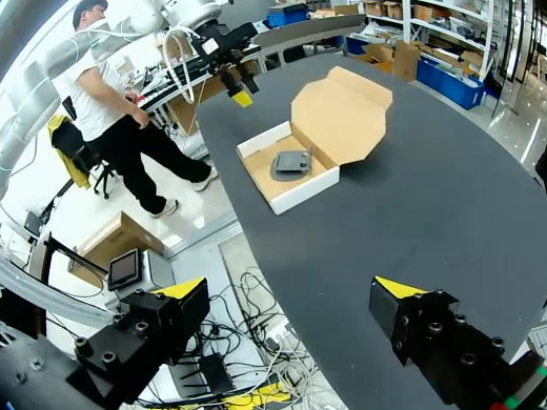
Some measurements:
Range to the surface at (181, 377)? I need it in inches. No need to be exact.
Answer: Roughly 26 inches.
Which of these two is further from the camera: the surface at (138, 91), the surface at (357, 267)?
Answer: The surface at (138, 91).
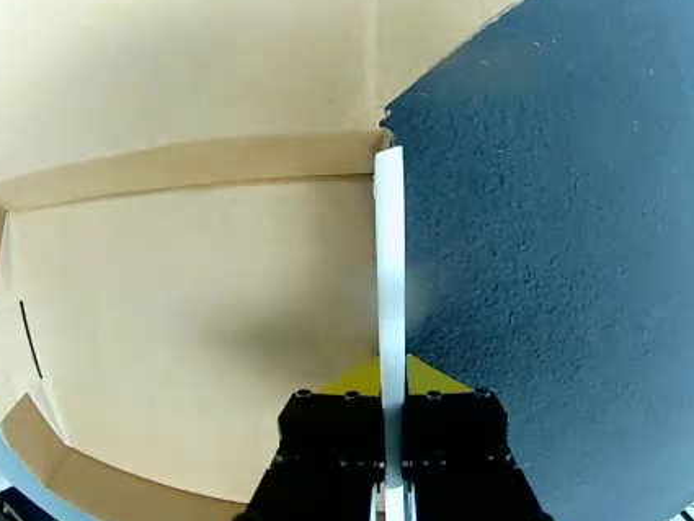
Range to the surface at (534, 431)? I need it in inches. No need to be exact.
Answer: Roughly 4 inches.
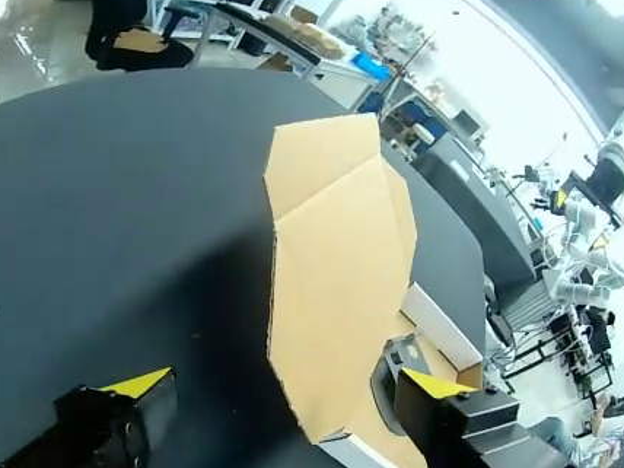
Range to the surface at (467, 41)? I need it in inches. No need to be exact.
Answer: Roughly 131 inches.
